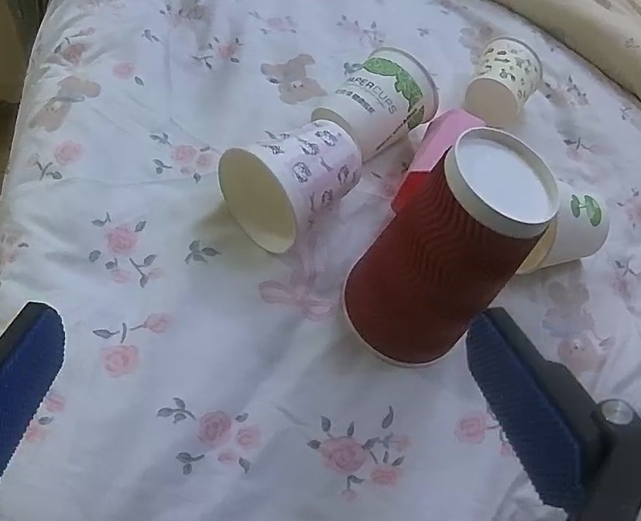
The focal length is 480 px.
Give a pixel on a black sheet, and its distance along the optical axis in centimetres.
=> not in the image
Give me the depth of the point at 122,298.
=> 25.8 centimeters
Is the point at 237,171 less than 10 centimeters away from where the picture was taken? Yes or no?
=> no
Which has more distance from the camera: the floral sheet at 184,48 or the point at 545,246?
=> the floral sheet at 184,48
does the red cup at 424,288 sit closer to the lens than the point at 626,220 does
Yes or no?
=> yes
